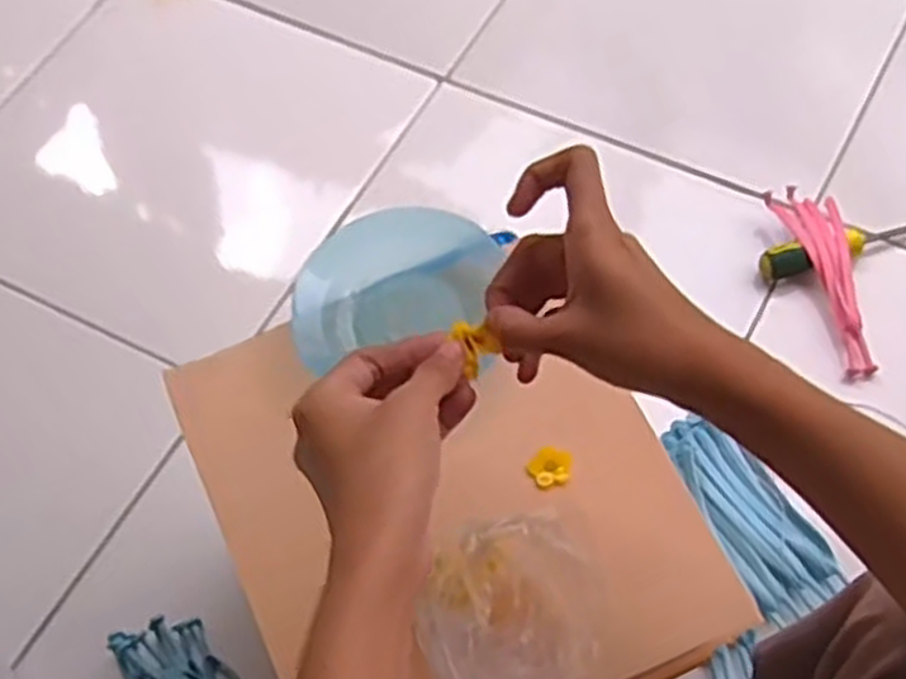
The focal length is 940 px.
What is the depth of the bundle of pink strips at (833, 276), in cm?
83.7
